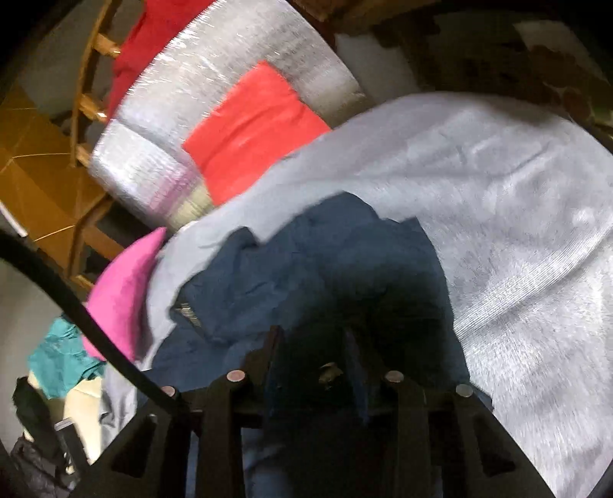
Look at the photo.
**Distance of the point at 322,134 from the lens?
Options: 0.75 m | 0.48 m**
0.48 m

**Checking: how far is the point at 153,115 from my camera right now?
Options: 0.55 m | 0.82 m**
0.55 m

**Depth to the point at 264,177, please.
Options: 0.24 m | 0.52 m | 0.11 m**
0.52 m

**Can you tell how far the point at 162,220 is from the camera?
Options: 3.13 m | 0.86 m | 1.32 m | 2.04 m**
0.86 m

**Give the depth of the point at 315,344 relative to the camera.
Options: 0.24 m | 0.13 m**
0.13 m

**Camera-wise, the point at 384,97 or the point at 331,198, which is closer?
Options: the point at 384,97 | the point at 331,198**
the point at 331,198

